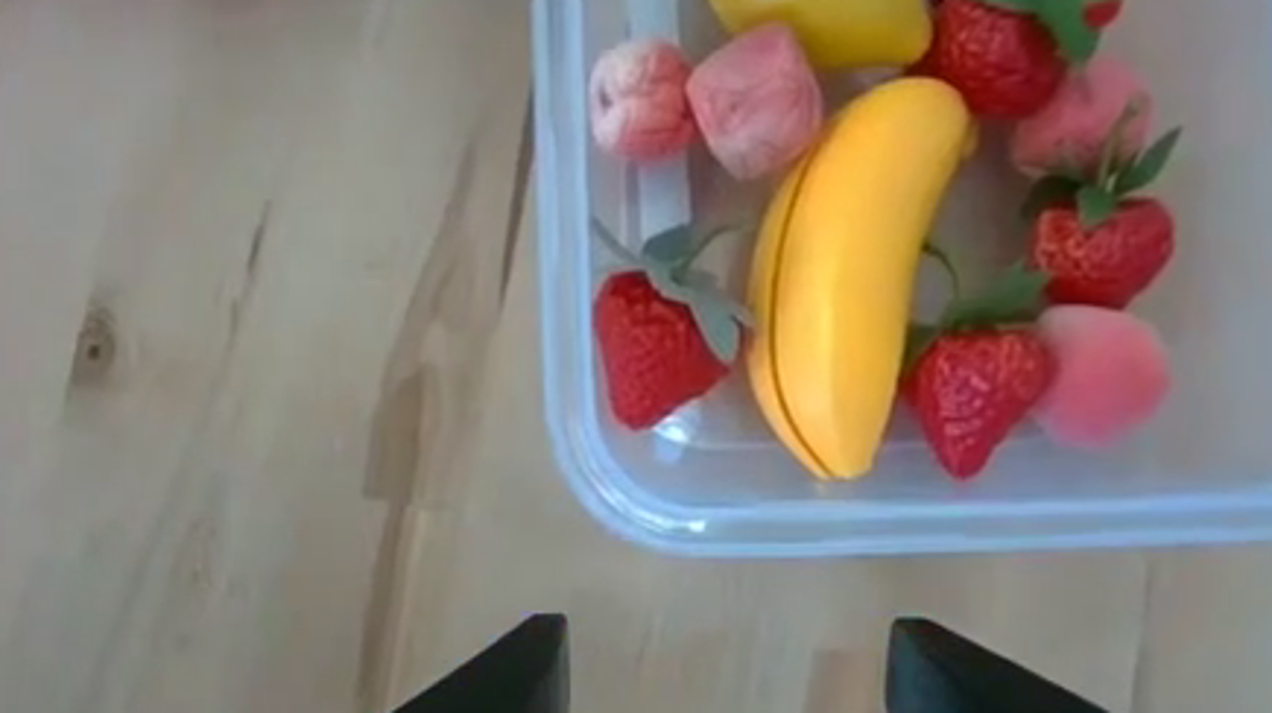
The actual length of the banana at (849, 217) is close to 8.6 centimeters.
The distance from the pink berry at (641, 71) to the banana at (849, 217) is 5.5 centimeters.
The pink peach at (1109, 393) has a width of 2.7 centimeters.
To fit around the banana at (849, 217), the fingers should spread 3.4 centimeters.
The pink berry at (641, 71) has a width of 2.1 centimeters.
